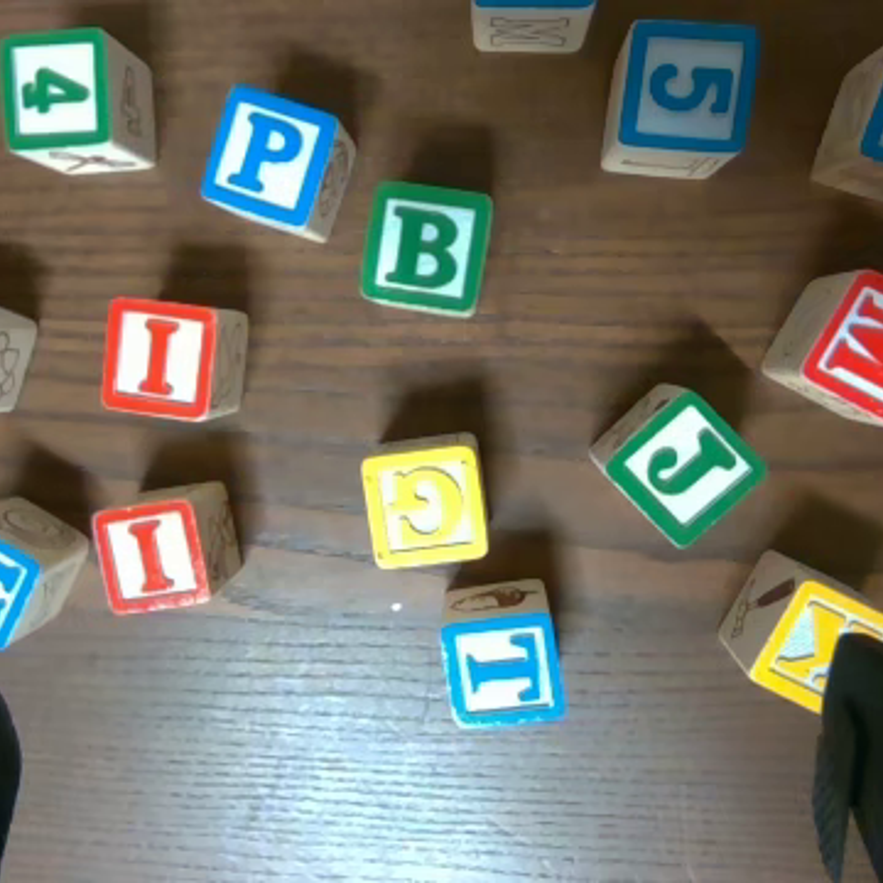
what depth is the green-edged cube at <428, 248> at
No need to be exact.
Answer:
0.20 m
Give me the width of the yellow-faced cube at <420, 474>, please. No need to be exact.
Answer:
0.03 m
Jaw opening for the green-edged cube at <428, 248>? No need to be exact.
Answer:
0.03 m
